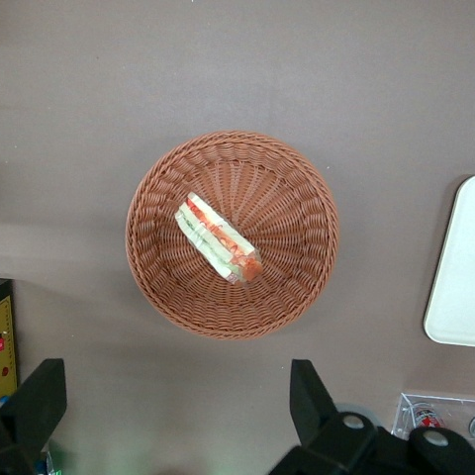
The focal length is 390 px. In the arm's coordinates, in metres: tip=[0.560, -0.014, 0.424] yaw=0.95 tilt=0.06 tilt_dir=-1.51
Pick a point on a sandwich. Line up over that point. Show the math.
Sandwich: at (219, 239)
Spot straight below the gripper: (210, 230)
Offset right in the image ≈ 0.012 m
Offset up in the image ≈ -0.010 m
Image right, in the arm's axes = (cos(yaw), sin(yaw)) = (cos(0.95), sin(0.95)) = (0.582, 0.813)
Image up, in the arm's axes = (-sin(yaw), cos(yaw)) = (-0.813, 0.582)
Move = offset right * image right + offset up * image up = 0.012 * (0.582, 0.813) + (-0.010) * (-0.813, 0.582) = (0.015, 0.004) m
Target = tip + move = (0.560, -0.014) + (0.015, 0.004) = (0.575, -0.010) m
Distance to move = sqrt(0.015^2 + 0.004^2) = 0.016 m
Lined up before the move (within 0.02 m)? 0.016 < 0.02, so yes
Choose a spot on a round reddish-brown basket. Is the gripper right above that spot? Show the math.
Round reddish-brown basket: at (285, 197)
Spot straight below the gripper: (210, 230)
Offset right in the image ≈ 0.107 m
Offset up in the image ≈ 0.036 m
Image right, in the arm's axes = (cos(yaw), sin(yaw)) = (cos(0.95), sin(0.95)) = (0.582, 0.813)
Image up, in the arm's axes = (-sin(yaw), cos(yaw)) = (-0.813, 0.582)
Move = offset right * image right + offset up * image up = 0.107 * (0.582, 0.813) + 0.036 * (-0.813, 0.582) = (0.033, 0.108) m
Target = tip + move = (0.560, -0.014) + (0.033, 0.108) = (0.593, 0.094) m
Distance to move = sqrt(0.033^2 + 0.108^2) = 0.113 m
Lined up (within 0.02 m)? 0.113 >= 0.02, so no
